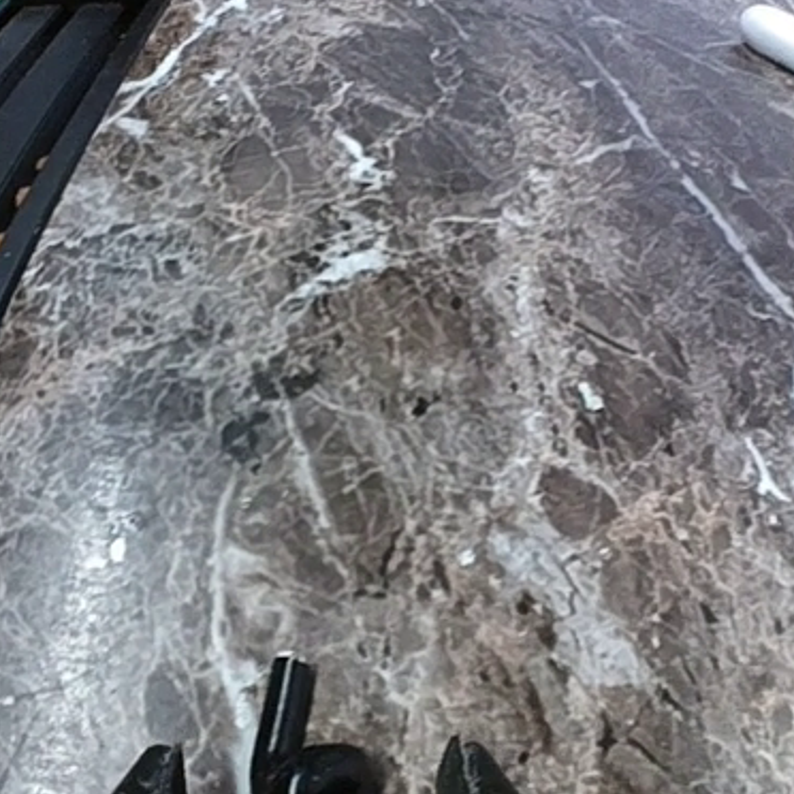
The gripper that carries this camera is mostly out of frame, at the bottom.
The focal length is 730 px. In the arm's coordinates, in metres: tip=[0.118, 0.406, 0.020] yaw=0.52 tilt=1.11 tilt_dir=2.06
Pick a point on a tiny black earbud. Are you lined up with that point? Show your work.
Tiny black earbud: at (319, 790)
Going straight down, the gripper lands at: (312, 780)
Error right in the picture ≈ 0.002 m
Error up in the picture ≈ -0.001 m
Picture right, in the arm's axes = (cos(yaw), sin(yaw)) = (cos(0.52), sin(0.52)) = (0.868, 0.497)
Picture up, in the arm's axes = (-sin(yaw), cos(yaw)) = (-0.497, 0.868)
Move = error right * picture right + error up * picture up = 0.002 * (0.868, 0.497) + (-0.001) * (-0.497, 0.868) = (0.002, 0.000) m
Goal = tip + move = (0.118, 0.406) + (0.002, 0.000) = (0.120, 0.406) m
Length of the move = sqrt(0.002^2 + 0.000^2) = 0.002 m
Lined up (within 0.02 m)? 0.002 < 0.02, so yes
